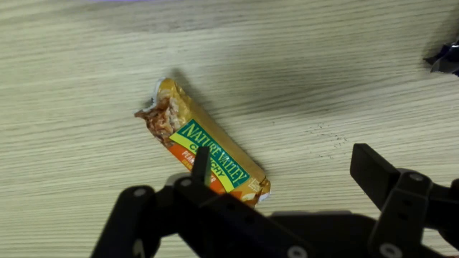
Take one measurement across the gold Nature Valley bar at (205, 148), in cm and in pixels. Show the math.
Real size ≈ 12.5 cm
Opposite edges: (153, 96), (258, 201)
Size in the image = √((258 − 153)² + (201 − 96)²) = 148 px
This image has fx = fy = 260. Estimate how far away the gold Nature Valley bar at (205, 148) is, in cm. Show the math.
Depth = focal length × real size / size in the image = 260 × 12.5 / 148 = 22.0 cm
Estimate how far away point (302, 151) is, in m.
0.228
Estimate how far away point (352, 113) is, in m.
0.210
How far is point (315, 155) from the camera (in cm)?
22.8
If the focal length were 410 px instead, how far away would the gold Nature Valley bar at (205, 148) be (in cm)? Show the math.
Depth = focal length × real size / size in the image = 410 × 12.5 / 148 = 34.6 cm
